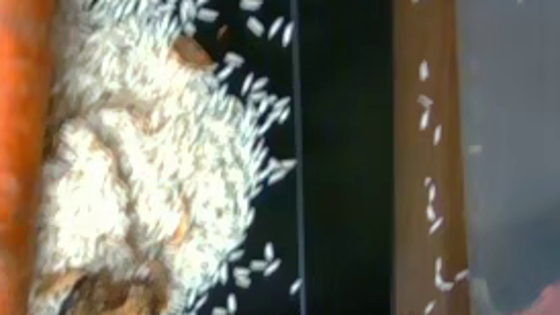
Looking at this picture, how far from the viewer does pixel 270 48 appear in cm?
22.6

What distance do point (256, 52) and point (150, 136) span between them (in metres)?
0.05

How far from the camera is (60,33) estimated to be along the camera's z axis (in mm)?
191

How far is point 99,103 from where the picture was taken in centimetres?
19.8

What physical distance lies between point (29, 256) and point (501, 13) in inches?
7.76

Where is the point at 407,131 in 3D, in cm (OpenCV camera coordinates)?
(4.7, -1.0, 26.1)

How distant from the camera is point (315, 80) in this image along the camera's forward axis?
227 mm

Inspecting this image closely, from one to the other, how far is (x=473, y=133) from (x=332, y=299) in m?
0.09

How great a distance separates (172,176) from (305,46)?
63 millimetres

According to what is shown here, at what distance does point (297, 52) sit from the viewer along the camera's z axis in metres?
0.23

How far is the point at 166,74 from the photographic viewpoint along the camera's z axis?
0.21m

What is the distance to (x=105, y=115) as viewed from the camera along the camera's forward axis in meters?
0.20

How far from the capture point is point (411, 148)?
10.34 inches

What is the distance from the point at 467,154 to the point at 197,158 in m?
0.12

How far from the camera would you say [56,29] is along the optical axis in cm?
19.0

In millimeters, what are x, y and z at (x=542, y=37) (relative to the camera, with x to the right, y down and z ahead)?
(102, -47, 281)

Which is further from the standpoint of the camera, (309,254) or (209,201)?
(309,254)

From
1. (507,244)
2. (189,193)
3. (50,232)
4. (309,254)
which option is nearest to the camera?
(50,232)

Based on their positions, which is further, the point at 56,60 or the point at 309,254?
the point at 309,254

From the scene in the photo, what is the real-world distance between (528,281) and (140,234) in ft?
0.58

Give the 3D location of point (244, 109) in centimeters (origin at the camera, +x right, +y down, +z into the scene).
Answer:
(-1.3, -1.6, 22.5)

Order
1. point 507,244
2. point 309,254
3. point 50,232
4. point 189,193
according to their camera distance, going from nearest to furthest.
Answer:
point 50,232, point 189,193, point 309,254, point 507,244

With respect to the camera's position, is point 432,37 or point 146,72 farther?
point 432,37
